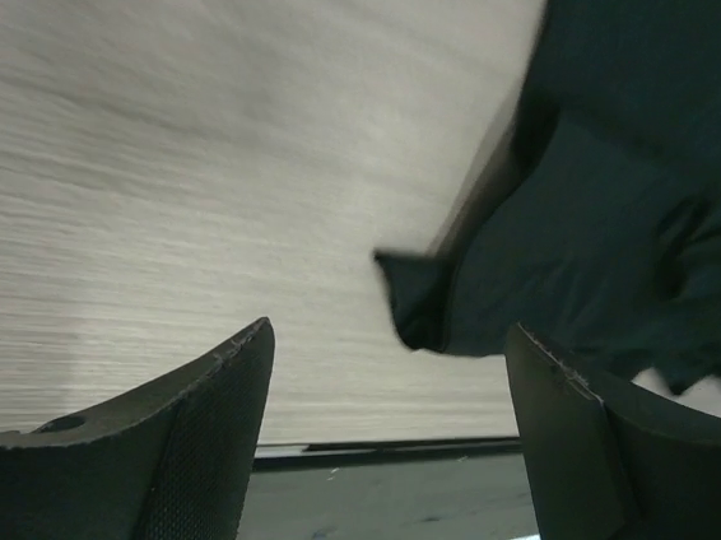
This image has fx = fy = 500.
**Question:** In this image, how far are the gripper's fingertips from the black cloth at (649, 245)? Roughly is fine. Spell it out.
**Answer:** twenty-eight centimetres

